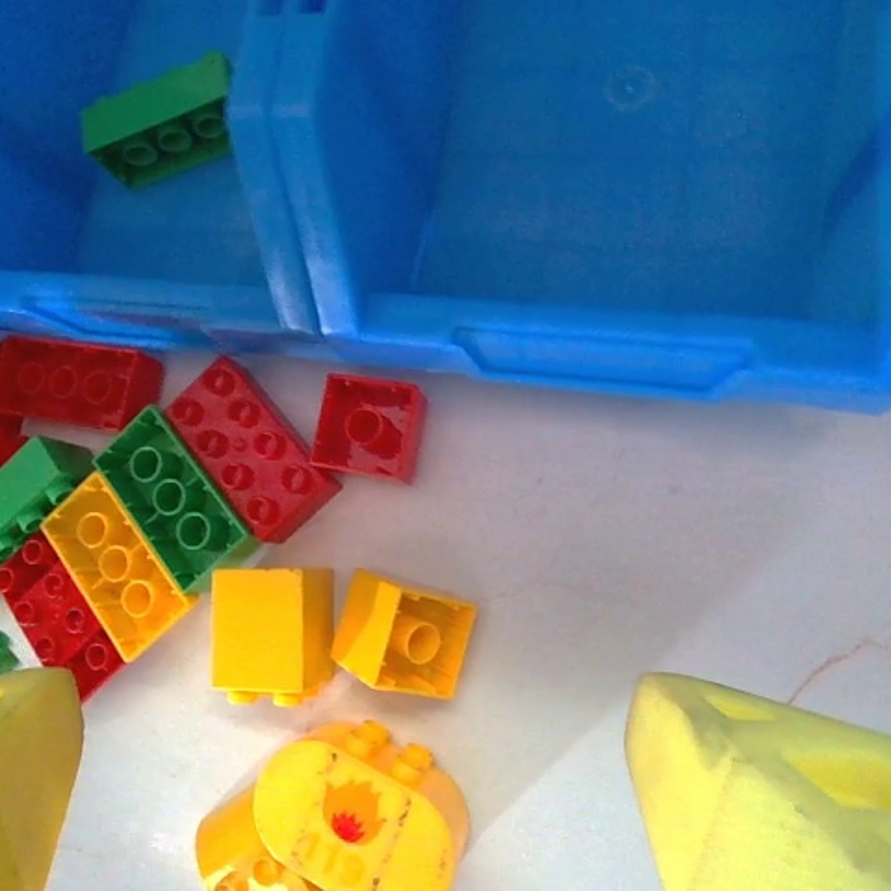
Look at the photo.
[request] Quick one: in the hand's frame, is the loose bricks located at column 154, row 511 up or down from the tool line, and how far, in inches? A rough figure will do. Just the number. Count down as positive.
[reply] 3
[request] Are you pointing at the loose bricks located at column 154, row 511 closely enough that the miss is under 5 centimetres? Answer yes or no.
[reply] no
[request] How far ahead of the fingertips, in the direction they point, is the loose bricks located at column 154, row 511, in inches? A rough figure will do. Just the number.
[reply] 6
